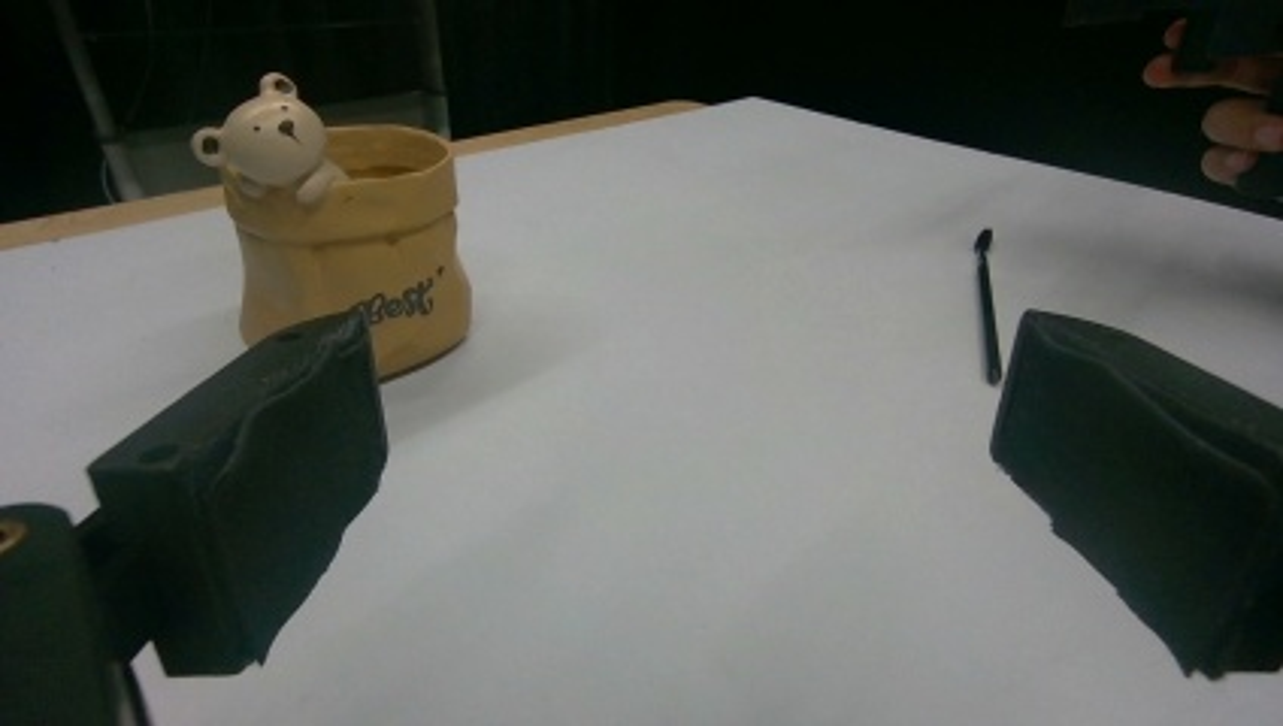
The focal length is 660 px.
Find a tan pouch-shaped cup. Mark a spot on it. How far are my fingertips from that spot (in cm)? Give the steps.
Where the fingertips would meet: pixel (700, 374), depth ~ 11.2 cm
Tan pouch-shaped cup: pixel (358, 249), depth ~ 21.5 cm
Ahead = object depth - fingertip depth = 21.5 - 11.2 = 10.3 cm
Right of the fingertips ~ -10.3 cm
Down from the fingertips ~ -3.9 cm
Total distance = sqrt(ahead**2 + right**2 + down**2) = sqrt(10.3**2 + (-10.3)**2 + (-3.9)**2) = 15.1 cm
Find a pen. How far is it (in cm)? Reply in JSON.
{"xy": [987, 234], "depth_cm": 38.9}
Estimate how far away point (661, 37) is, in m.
1.416
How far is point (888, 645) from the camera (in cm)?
16.5
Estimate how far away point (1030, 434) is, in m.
0.083
